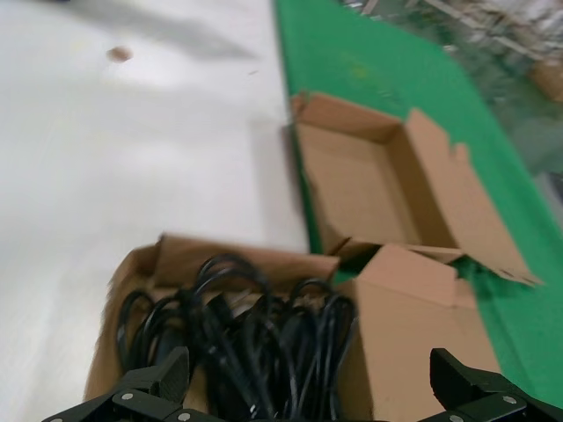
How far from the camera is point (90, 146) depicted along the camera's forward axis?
0.38 metres

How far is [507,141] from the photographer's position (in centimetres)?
83.6

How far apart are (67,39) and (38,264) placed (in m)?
0.33

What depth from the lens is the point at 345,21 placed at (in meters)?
0.83

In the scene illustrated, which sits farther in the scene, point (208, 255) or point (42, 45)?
point (42, 45)

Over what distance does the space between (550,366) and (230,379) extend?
1.532 ft

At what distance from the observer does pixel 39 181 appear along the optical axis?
1.098ft

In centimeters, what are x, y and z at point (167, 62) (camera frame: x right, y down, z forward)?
(-16.9, -22.0, 50.1)

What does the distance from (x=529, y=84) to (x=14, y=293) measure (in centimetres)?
529.4

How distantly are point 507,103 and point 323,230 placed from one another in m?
4.07

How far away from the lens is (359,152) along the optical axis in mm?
557

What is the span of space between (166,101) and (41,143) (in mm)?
159

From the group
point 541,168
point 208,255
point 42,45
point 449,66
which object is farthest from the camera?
point 541,168

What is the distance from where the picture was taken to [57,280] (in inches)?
11.53

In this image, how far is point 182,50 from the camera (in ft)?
1.74

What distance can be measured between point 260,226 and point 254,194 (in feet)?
0.15

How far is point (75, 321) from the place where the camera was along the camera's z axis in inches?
11.09

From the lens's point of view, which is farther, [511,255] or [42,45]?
[511,255]

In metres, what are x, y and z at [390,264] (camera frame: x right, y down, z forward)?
(0.118, 0.056, 0.380)

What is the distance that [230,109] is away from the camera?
49.7 centimetres

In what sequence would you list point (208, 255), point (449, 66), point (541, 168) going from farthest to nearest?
point (541, 168) > point (449, 66) > point (208, 255)

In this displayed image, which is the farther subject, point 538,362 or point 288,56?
point 288,56

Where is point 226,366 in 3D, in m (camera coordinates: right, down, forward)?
(-0.041, 0.109, 0.244)
